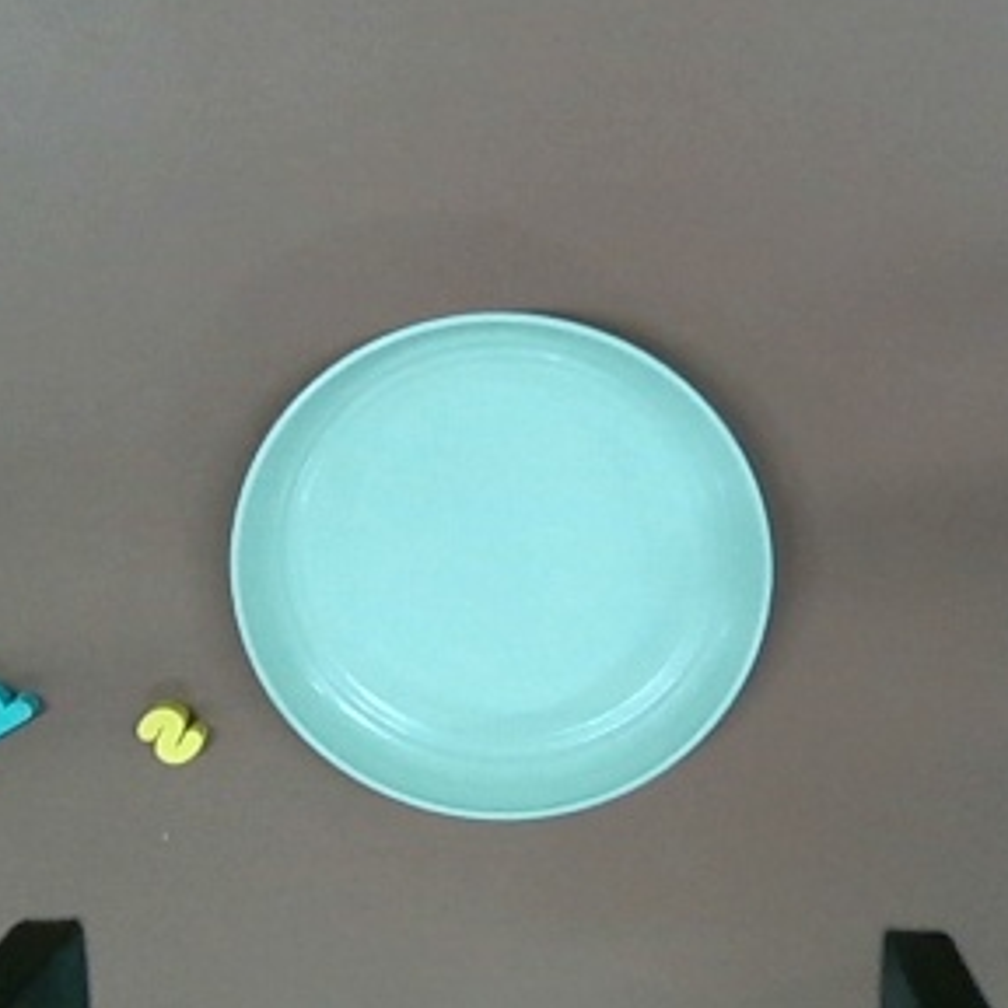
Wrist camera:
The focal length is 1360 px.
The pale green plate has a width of 20.0 cm.
